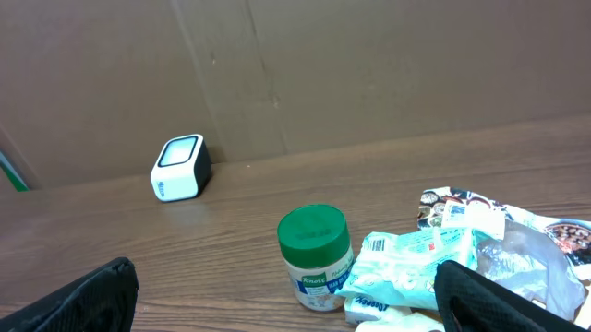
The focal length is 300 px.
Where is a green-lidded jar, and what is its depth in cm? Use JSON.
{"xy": [312, 231], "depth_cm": 27.0}
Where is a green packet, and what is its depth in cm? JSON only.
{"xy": [399, 258], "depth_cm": 25.6}
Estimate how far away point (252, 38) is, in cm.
56.3
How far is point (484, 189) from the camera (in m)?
0.395
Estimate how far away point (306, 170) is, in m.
0.566
